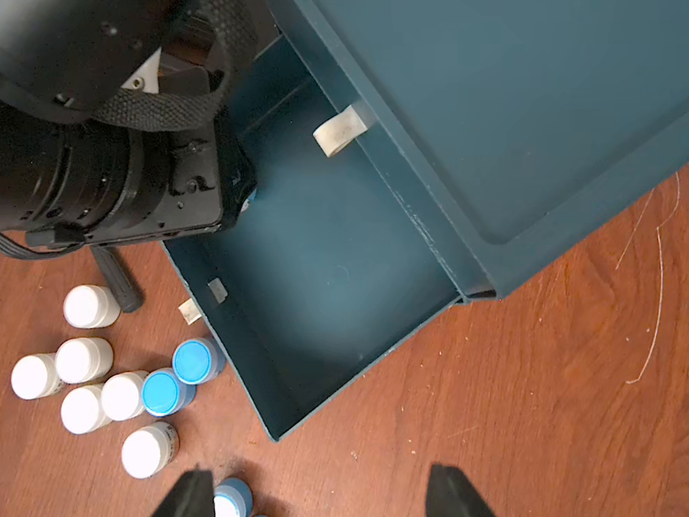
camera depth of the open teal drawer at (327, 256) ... 0.34m
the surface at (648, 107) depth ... 0.17m
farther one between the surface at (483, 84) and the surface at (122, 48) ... The surface at (483, 84)
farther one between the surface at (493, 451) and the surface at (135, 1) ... The surface at (493, 451)
